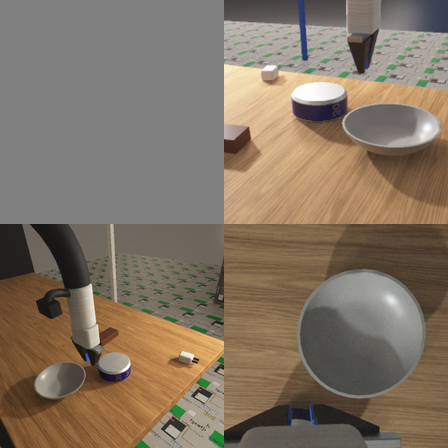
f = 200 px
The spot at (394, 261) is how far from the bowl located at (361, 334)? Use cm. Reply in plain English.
Straight-line distance, the bowl located at (361, 334) to the spot at (394, 261): 8.5 centimetres.
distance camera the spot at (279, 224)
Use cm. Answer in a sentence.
The z-distance from the camera to the spot at (279, 224) is 20.5 centimetres.
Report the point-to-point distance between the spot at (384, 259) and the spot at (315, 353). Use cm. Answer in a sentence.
The Euclidean distance from the spot at (384, 259) to the spot at (315, 353) measures 12.5 centimetres.
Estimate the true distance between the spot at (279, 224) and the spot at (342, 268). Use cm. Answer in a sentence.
A string stretched from the spot at (279, 224) to the spot at (342, 268) would measure 7.9 centimetres.
